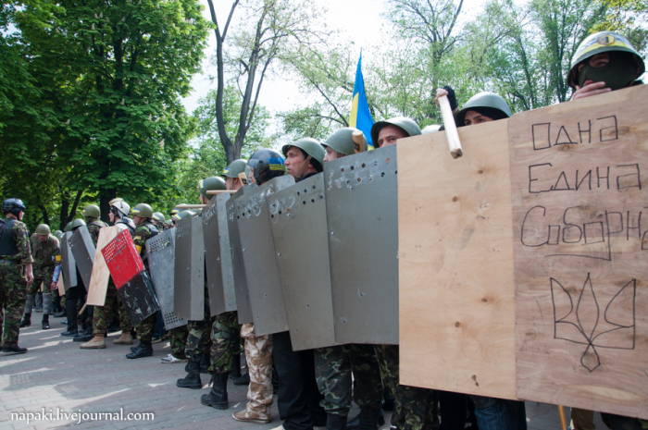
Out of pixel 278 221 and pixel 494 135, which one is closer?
pixel 494 135

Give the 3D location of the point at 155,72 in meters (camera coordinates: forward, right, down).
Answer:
(16.62, -6.55, -5.53)

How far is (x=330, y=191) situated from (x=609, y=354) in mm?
1583

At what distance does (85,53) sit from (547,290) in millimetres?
17344

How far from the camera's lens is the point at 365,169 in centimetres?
245

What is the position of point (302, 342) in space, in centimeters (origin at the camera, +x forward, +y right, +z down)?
(280, -14, 83)

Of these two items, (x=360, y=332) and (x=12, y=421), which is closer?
(x=360, y=332)

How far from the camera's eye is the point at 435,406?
2.45m

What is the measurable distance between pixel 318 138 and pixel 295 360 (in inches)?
803

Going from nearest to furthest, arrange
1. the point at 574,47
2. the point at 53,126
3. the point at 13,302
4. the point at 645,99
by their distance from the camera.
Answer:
the point at 645,99 → the point at 13,302 → the point at 53,126 → the point at 574,47

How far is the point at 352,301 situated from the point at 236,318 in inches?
74.8

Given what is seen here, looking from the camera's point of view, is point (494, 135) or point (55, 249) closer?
point (494, 135)

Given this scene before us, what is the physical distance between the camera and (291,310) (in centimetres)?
287

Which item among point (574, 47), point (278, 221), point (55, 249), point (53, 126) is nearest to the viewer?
point (278, 221)

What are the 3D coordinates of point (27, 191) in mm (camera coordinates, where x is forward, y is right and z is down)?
(16875, -11671, -910)

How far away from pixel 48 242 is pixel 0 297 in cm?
377

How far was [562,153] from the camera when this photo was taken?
171cm

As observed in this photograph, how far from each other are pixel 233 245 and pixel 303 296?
46.3 inches

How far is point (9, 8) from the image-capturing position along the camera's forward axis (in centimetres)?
1400

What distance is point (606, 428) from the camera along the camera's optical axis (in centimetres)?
346

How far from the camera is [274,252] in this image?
10.3 feet

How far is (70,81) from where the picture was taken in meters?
15.5

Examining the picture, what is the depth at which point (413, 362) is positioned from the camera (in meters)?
2.00
